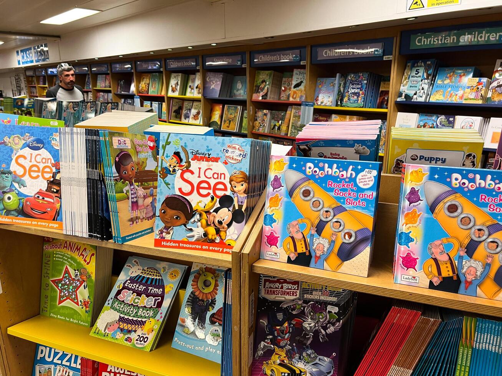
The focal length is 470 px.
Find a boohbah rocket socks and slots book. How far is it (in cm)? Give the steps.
Pixel: (320, 213)
Edge pixels: (267, 185), (372, 240)
Size in pixels = sqrt((372 - 267)^2 + (240 - 185)^2) = 119 px
Physical size: about 27.0 cm
Depth = focal length * physical size / size in pixels = 470 * 27.0 / 119 = 106.6 cm
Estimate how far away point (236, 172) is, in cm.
114.9
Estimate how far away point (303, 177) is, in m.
1.073
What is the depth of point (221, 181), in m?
1.162
